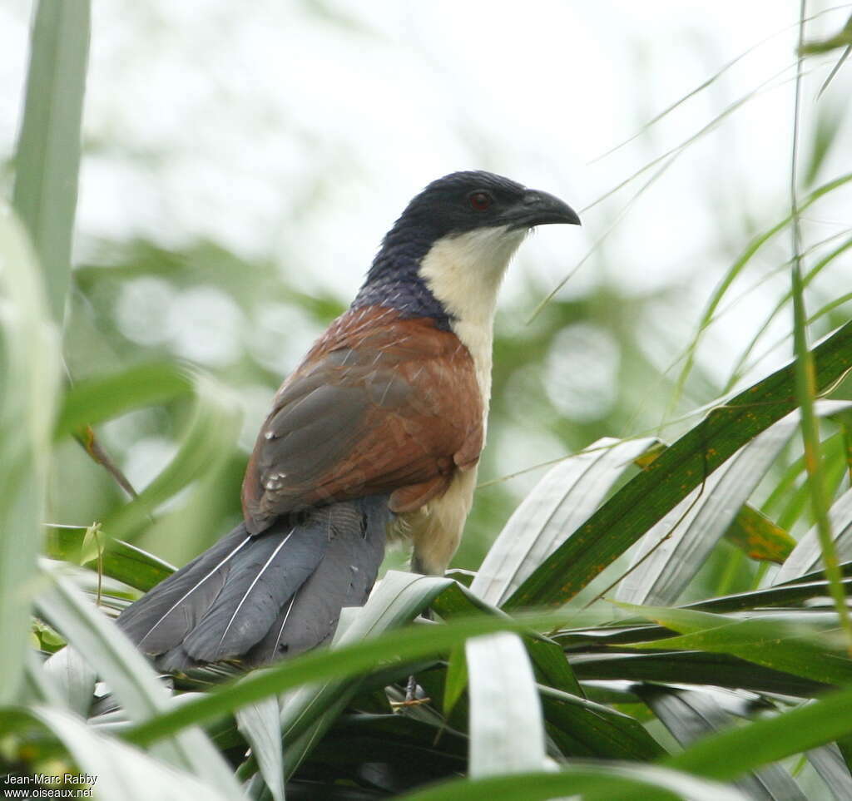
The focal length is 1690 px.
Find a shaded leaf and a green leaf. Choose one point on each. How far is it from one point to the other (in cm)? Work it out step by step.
Shaded leaf: pixel (127, 674), depth ≈ 86.2 cm
Green leaf: pixel (336, 664), depth ≈ 83.1 cm
Difference in the image plane ≈ 10.9 cm
Depth difference = 86.2 - 83.1 = 3.1 cm
Total distance = sqrt(difference in the image plane^2 + depth difference^2) = sqrt(10.9^2 + 3.1^2) = 11.3 cm
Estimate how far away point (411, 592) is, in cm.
112.2
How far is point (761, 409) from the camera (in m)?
1.246
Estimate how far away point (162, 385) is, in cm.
81.7
